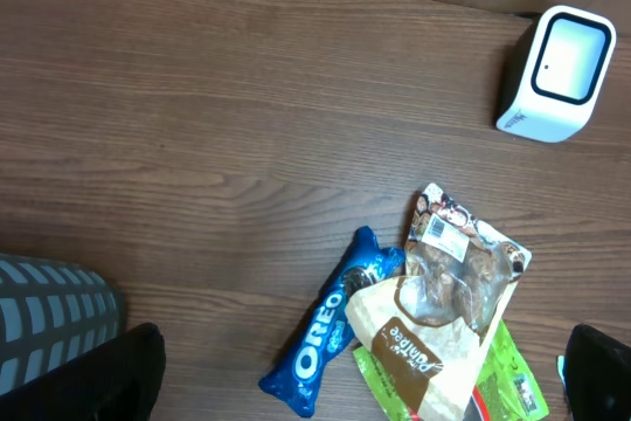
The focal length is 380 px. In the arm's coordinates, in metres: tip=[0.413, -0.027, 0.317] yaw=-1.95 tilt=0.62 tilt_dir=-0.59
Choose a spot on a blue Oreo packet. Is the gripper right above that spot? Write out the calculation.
Blue Oreo packet: at (369, 263)
Where the gripper would land: (312, 285)
Offset right in the picture ≈ 0.056 m
Offset up in the picture ≈ 0.024 m
Picture right, in the arm's axes = (cos(yaw), sin(yaw)) = (cos(-1.95), sin(-1.95)) = (-0.370, -0.929)
Picture up, in the arm's axes = (-sin(yaw), cos(yaw)) = (0.929, -0.370)
Move = offset right × picture right + offset up × picture up = 0.056 × (-0.370, -0.929) + 0.024 × (0.929, -0.370) = (0.002, -0.061) m
Target = tip + move = (0.413, -0.027) + (0.002, -0.061) = (0.415, -0.088) m
Length of the move = √(0.002² + (-0.061)²) = 0.061 m
Lined up (within 0.02 m)? 0.061 ≥ 0.02, so no
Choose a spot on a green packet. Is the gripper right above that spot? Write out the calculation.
Green packet: at (506, 398)
Where the gripper would land: (312, 285)
Offset right in the picture ≈ 0.208 m
Offset up in the picture ≈ -0.116 m
Picture right, in the arm's axes = (cos(yaw), sin(yaw)) = (cos(-1.95), sin(-1.95)) = (-0.370, -0.929)
Picture up, in the arm's axes = (-sin(yaw), cos(yaw)) = (0.929, -0.370)
Move = offset right × picture right + offset up × picture up = 0.208 × (-0.370, -0.929) + (-0.116) × (0.929, -0.370) = (-0.185, -0.150) m
Target = tip + move = (0.413, -0.027) + (-0.185, -0.150) = (0.228, -0.177) m
Length of the move = √((-0.185)² + (-0.150)²) = 0.238 m
Lined up (within 0.02 m)? 0.238 ≥ 0.02, so no
